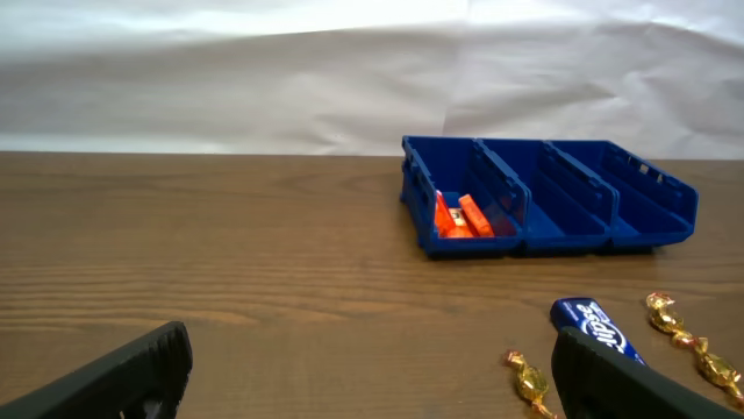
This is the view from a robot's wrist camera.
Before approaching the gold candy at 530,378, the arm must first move 0.11 meters to the right and 0.16 meters down.
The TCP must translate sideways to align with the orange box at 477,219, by 0.11 meters to the right.
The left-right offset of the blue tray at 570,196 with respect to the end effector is 0.23 meters to the right.
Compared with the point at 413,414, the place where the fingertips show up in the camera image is higher.
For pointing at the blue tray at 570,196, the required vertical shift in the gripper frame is down.
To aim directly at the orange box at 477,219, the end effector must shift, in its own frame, down.
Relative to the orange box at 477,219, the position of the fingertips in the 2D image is lower.
